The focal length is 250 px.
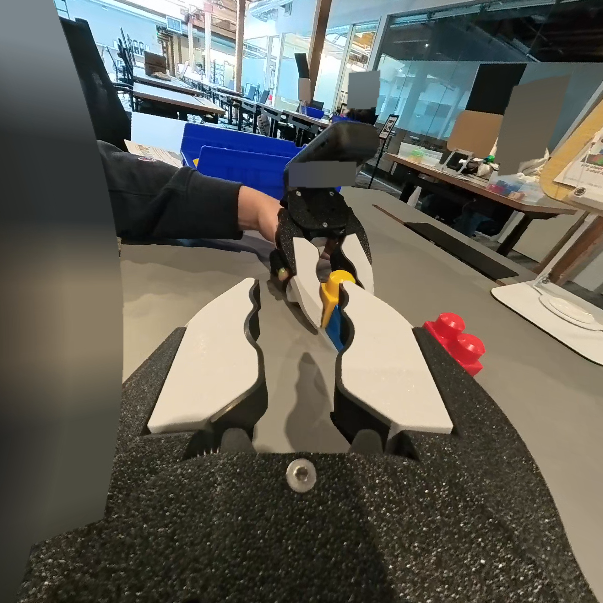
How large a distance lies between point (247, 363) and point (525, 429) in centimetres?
27.3

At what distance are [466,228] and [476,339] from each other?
2.197m

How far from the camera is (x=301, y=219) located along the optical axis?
10.06 inches

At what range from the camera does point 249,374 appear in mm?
74

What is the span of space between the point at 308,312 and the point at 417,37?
6376 mm

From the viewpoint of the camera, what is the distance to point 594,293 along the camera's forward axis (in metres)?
2.732

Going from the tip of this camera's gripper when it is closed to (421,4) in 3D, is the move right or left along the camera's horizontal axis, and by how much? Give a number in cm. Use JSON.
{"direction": "right", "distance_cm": 186.8}

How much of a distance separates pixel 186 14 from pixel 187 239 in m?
7.385

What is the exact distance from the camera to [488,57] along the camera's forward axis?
359.8 cm

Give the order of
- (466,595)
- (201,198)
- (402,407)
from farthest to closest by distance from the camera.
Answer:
(201,198) → (402,407) → (466,595)

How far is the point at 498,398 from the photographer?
0.244 metres

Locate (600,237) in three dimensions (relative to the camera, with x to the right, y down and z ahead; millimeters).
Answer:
(2098, -447, 1778)

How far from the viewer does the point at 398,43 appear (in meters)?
4.565

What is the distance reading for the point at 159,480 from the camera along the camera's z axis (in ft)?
0.157

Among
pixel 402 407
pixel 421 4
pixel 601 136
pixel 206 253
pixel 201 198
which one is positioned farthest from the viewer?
pixel 421 4

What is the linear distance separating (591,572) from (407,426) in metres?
0.216

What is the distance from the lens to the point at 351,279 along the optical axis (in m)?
0.246

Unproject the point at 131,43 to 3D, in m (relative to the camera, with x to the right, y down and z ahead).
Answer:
(-2.796, -4.237, 4.159)

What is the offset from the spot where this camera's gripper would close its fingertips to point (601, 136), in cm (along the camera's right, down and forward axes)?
(44.5, -23.4, 23.2)

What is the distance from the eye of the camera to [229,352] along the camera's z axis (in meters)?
0.081

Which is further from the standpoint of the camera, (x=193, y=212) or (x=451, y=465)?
(x=193, y=212)

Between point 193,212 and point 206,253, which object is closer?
point 193,212

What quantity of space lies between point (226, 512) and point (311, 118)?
4.107m

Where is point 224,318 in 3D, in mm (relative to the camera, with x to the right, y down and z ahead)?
(-29, 6, 96)

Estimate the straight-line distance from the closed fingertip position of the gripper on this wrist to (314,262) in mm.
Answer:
114

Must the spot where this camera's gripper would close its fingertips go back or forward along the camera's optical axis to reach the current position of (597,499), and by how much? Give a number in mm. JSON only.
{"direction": "forward", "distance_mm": 43}

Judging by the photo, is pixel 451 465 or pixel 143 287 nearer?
pixel 451 465
